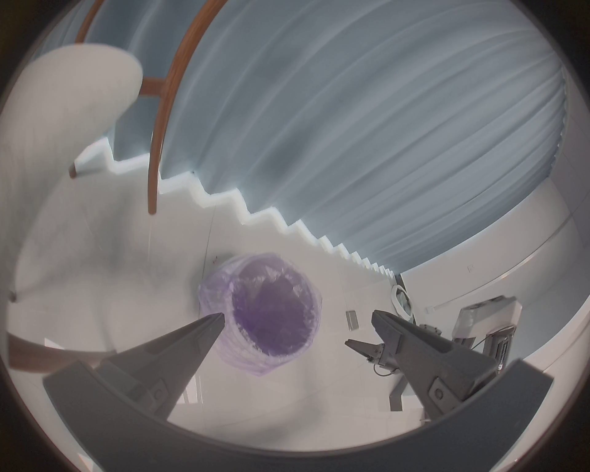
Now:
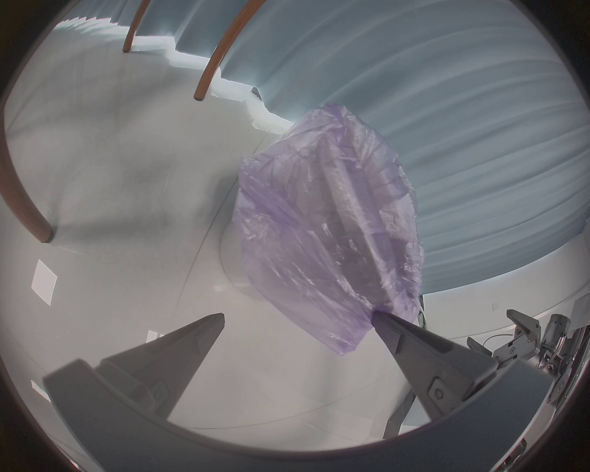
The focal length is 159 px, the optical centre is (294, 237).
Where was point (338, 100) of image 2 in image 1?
[264, 164]
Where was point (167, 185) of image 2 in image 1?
[165, 299]
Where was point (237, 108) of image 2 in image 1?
[184, 202]
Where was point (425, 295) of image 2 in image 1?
[402, 273]
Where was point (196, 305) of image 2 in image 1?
[208, 358]
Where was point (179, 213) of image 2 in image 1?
[180, 313]
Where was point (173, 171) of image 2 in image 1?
[164, 288]
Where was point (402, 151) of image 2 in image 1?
[331, 185]
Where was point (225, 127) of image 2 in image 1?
[181, 230]
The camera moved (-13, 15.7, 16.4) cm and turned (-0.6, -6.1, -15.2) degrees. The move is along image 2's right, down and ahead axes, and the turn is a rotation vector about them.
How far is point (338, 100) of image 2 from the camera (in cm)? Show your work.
Same point in image 1: (264, 164)
Lens distortion: too large to triangulate
Depth ≈ 42.6 cm
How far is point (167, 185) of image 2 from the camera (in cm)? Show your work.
Same point in image 1: (165, 299)
Lens distortion: too large to triangulate
Depth ≈ 21.1 cm
